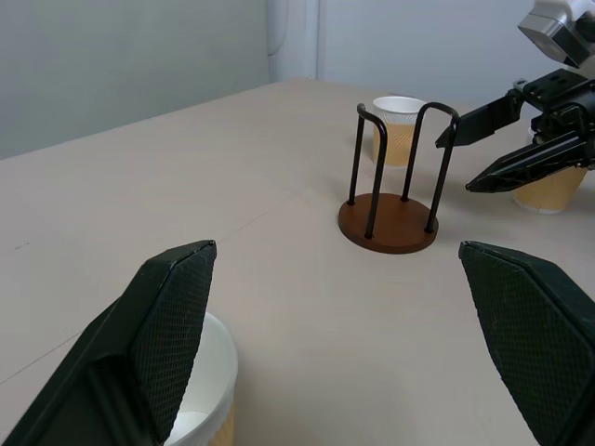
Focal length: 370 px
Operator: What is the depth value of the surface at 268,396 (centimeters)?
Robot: 22.2 centimeters
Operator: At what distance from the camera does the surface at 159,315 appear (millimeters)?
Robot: 66 millimeters
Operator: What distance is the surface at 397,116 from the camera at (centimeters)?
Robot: 44.0 centimeters
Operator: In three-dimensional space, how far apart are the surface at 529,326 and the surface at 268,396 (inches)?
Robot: 7.3 inches
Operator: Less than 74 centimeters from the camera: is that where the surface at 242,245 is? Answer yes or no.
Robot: yes
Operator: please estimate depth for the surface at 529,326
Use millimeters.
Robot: 72 millimeters
